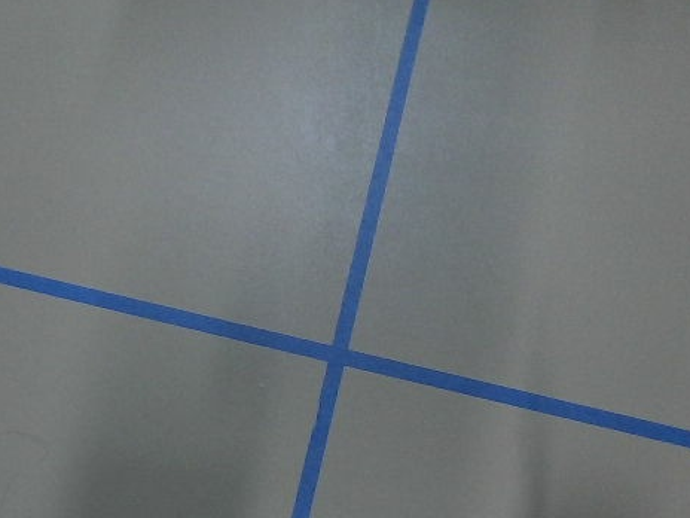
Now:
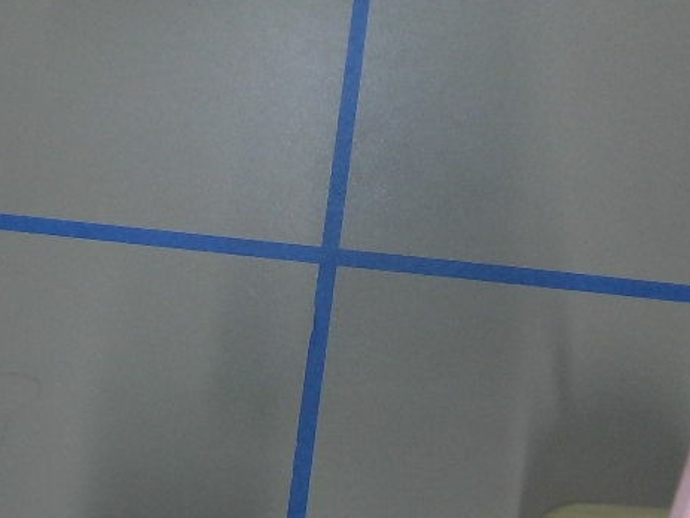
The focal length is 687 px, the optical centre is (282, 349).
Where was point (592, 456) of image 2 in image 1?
out of view
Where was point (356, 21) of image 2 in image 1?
[388, 128]
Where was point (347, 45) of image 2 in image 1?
[377, 151]
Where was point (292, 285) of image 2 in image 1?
[299, 379]
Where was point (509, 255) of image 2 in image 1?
[507, 375]
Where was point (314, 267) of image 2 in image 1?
[322, 364]
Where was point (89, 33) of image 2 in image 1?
[130, 105]
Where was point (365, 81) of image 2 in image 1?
[390, 188]
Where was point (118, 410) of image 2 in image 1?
[118, 482]
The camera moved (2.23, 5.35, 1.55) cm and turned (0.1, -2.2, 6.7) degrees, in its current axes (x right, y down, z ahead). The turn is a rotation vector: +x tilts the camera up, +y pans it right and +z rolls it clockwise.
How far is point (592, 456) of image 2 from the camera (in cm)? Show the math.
In image 1: out of view, so can't triangulate
Depth ~ 36.8 cm
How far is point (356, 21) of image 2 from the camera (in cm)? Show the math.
In image 1: (388, 128)
Lens distortion: small
Corrected for the turn = (388, 128) rotated by (-0.1, 2.2, -6.7) degrees = (388, 116)
Shift in y = 116 - 21 = 95 px
Pixels from centre = 116 - 349 = -233 px
Depth = (focal length * move down - pixels from centre * move ahead) / shift = (687 * 5.35 - (-233) * 1.55) / 95 = (3675.45 - (-361.15)) / 95 = 4036.6 / 95 = 42.5 cm
